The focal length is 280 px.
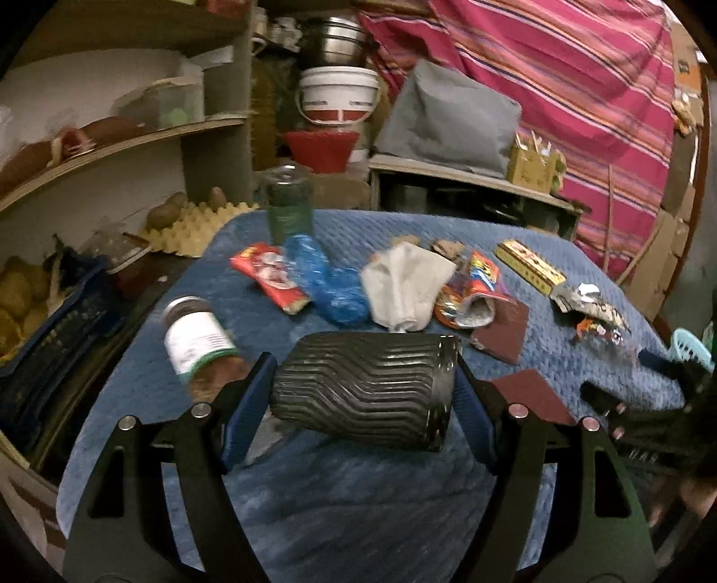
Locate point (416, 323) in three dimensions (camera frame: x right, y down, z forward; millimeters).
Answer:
(55, 35, 256)

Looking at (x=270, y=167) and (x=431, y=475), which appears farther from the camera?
(x=270, y=167)

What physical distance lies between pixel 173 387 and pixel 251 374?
0.158 meters

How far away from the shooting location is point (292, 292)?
27.9 centimetres

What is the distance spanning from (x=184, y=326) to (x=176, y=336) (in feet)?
0.034

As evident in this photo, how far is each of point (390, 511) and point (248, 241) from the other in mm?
392

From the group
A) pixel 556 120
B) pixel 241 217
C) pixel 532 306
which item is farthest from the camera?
pixel 556 120

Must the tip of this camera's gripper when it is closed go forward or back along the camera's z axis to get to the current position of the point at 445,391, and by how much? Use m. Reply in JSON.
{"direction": "back", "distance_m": 0.035}

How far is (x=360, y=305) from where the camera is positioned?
0.826 feet

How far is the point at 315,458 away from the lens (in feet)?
0.517

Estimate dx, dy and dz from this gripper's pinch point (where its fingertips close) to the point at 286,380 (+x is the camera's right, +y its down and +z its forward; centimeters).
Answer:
(-3.0, 0.4, -2.3)

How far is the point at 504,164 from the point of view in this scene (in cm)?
77.0

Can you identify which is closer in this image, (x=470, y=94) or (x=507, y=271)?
(x=507, y=271)

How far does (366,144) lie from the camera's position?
37.90 inches

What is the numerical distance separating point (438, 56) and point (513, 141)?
0.477 metres

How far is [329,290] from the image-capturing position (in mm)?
261

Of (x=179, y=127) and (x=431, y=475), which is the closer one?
(x=431, y=475)

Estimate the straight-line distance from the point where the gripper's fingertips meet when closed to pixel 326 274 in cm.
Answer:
15.8

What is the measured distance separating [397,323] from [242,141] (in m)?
0.693

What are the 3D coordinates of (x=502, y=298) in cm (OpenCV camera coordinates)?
(13.1, 1.2, 22.9)

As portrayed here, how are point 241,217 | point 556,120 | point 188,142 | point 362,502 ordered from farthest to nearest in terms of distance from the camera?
point 556,120 → point 188,142 → point 241,217 → point 362,502

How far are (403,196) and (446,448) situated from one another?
2.839 ft

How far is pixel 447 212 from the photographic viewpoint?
3.266 feet

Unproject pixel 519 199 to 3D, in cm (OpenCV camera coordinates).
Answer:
(62.2, -33.3, 90.4)

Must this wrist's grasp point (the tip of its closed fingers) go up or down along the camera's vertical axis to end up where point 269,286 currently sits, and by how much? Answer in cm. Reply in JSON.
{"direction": "up", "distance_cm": 3.4}

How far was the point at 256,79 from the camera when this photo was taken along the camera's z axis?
657 millimetres

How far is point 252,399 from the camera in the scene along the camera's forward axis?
0.276 ft
